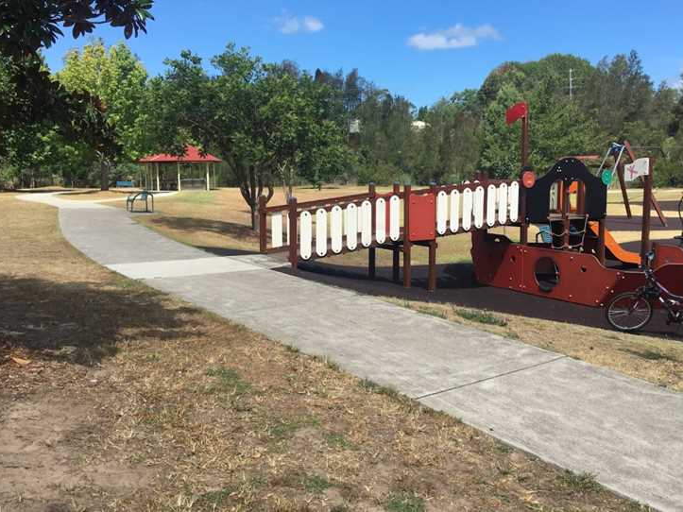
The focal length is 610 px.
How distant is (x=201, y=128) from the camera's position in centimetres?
1896

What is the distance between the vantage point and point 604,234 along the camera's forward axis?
1479 centimetres

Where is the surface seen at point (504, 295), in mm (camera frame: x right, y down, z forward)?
(3606, 865, 13468)

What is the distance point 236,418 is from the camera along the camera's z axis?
14.3 ft

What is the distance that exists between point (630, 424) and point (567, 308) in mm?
7996

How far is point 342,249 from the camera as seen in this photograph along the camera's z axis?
12.5m

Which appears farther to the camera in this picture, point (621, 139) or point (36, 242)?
point (621, 139)

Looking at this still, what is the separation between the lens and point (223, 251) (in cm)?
1516

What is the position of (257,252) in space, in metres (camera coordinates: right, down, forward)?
(-2.24, -0.09, 16.29)

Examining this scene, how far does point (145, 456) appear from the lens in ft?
12.2

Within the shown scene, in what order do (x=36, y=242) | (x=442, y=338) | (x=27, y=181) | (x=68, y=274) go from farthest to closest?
(x=27, y=181) > (x=36, y=242) > (x=68, y=274) > (x=442, y=338)

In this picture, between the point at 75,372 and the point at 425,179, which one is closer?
the point at 75,372

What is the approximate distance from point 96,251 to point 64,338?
8.03m

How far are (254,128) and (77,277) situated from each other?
370 inches

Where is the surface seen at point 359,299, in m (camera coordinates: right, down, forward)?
(0.27, 0.66, 9.16)

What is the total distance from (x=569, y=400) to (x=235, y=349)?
10.3ft

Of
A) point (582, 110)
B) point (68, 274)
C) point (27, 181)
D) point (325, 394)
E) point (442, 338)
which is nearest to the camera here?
point (325, 394)

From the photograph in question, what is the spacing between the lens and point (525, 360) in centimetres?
613

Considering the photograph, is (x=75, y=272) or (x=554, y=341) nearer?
(x=554, y=341)

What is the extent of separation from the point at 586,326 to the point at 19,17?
935 cm

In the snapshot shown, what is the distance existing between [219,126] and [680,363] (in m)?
15.0

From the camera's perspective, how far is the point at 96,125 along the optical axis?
226 inches

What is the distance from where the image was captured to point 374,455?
390cm
